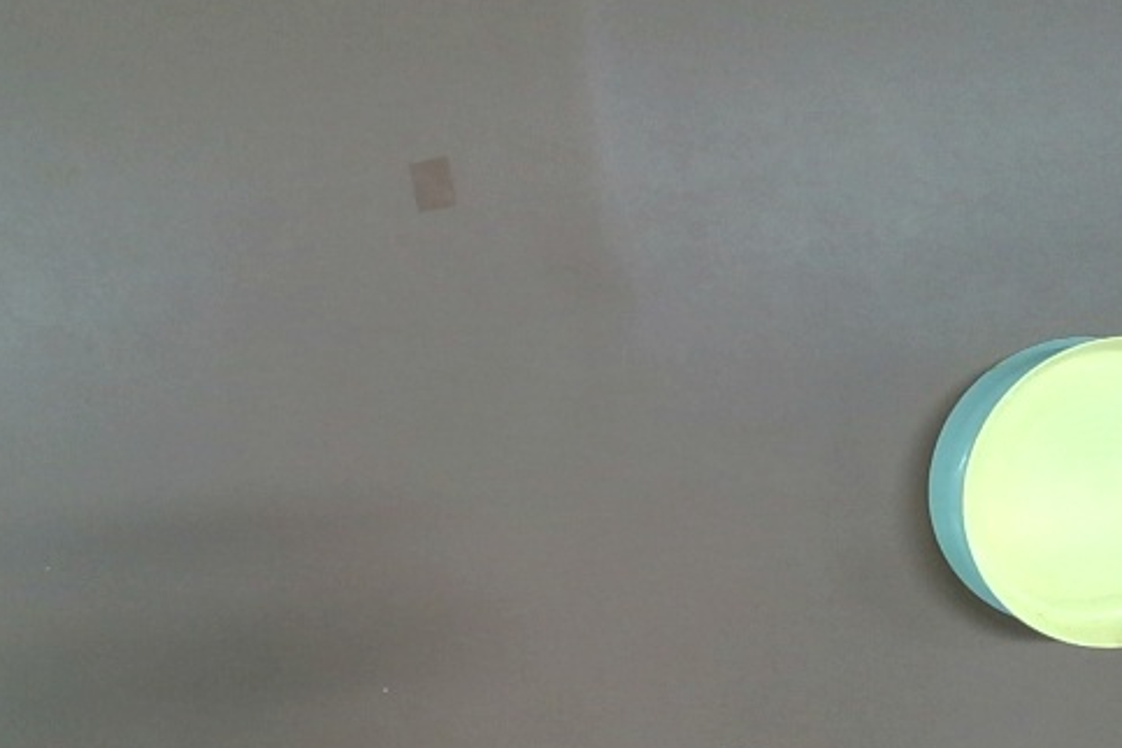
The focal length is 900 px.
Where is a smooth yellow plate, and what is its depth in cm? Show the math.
Position in the image: (1109, 468)
Edge pixels: (1106, 337), (1106, 646)
Size in pixels = 646 - 337 = 309 px
Real size ≈ 18.8 cm
Distance from the camera = focal length * real size / size in pixels = 900 * 18.8 / 309 = 54.8 cm
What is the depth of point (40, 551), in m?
0.569
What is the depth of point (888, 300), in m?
0.546
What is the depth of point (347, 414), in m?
0.557
